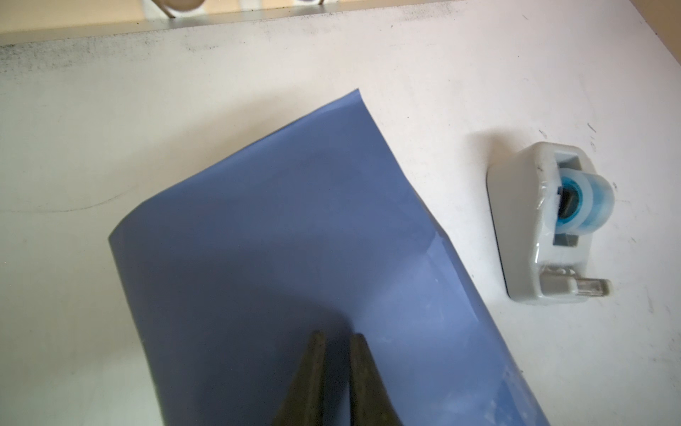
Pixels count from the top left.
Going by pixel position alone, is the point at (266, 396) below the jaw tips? Yes.
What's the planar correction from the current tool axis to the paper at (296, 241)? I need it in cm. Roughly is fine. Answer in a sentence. To line the gripper up with the paper at (296, 241) in its own frame, it should move 2 cm left and 3 cm up.
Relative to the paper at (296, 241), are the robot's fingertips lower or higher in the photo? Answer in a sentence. The robot's fingertips are lower in the photo.
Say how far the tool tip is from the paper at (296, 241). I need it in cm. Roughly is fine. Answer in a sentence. From the end effector fingertips to the paper at (296, 241) it is 4 cm.
